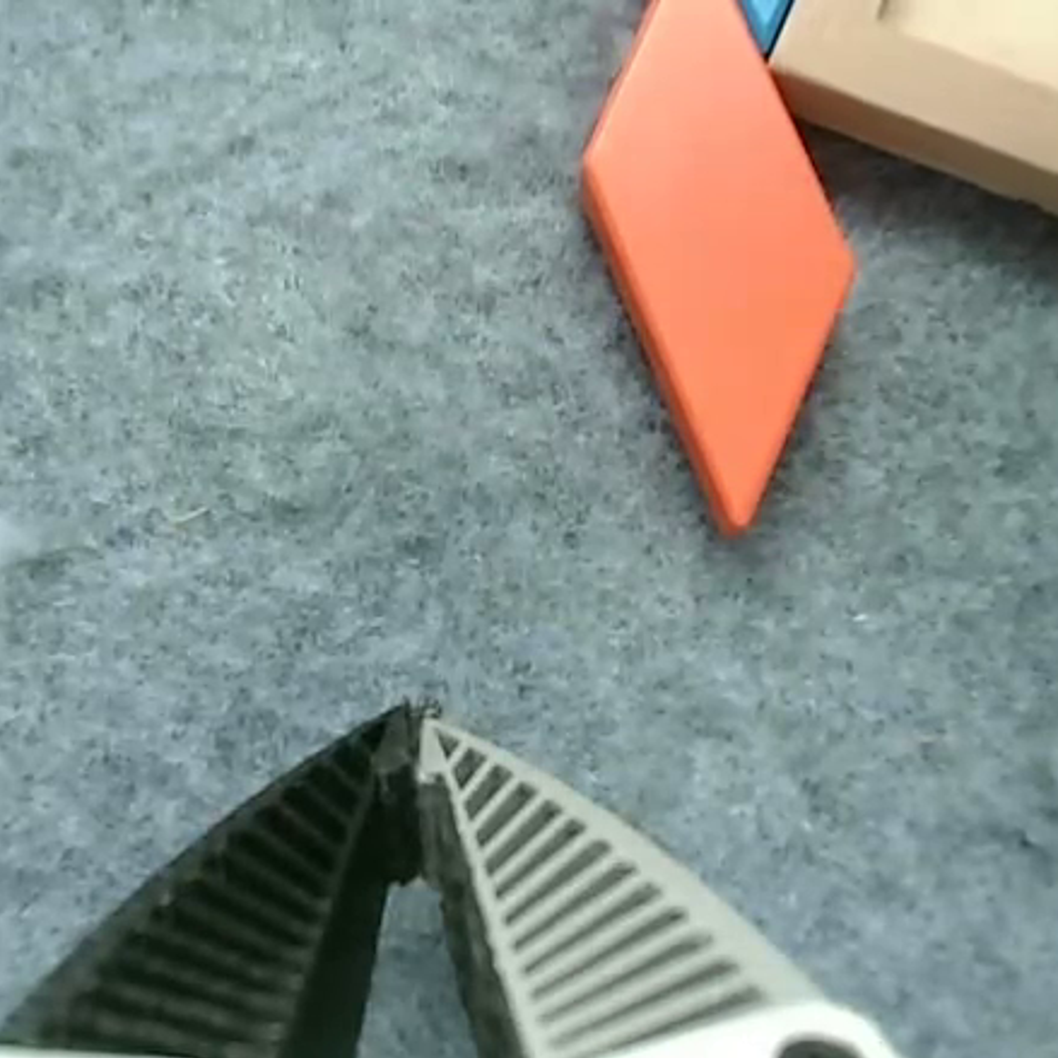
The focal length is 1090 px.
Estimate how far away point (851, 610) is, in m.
0.132
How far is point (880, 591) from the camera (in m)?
0.132
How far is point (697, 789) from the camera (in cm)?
13.0
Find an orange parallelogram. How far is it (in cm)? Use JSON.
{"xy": [719, 242], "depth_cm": 12.8}
